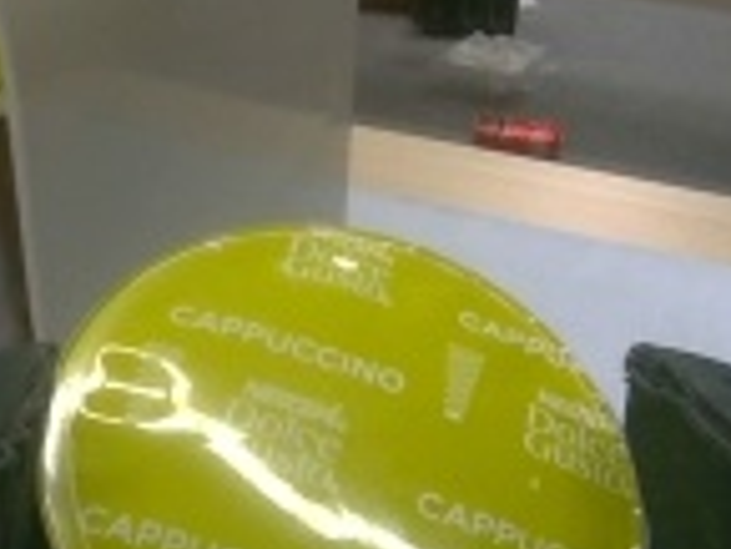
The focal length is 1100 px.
Input: please estimate depth for the point at <446, 7>
Answer in centimeters.
Output: 227 cm.
Input: How much more distant than the point at <2, 380> is the point at <436, 98> (centimeters)?
Output: 199 cm.
Input: hey which is further back, the point at <592, 78> or the point at <168, 133>
Output: The point at <592, 78>.
Input: Is the point at <592, 27> further back in the scene than the point at <113, 12>?
Output: Yes.
